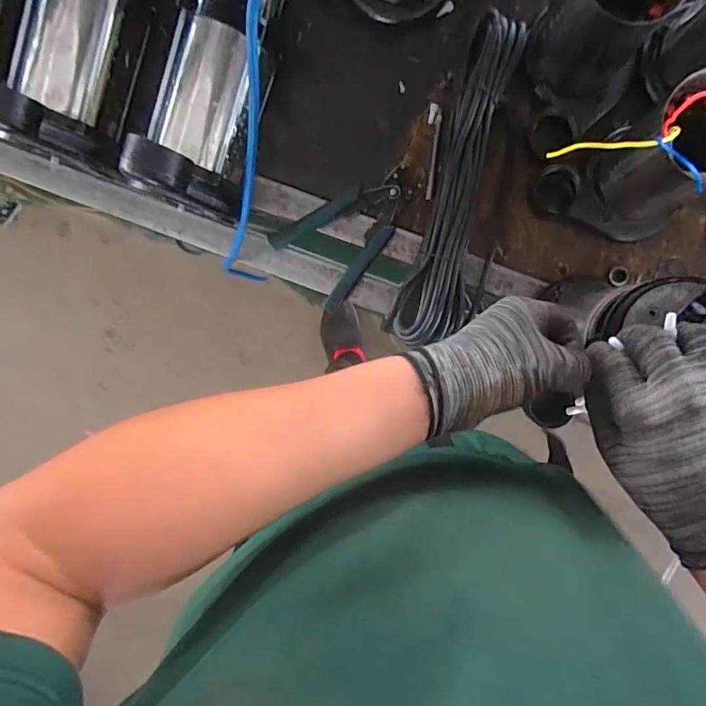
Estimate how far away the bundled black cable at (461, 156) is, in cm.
55.4
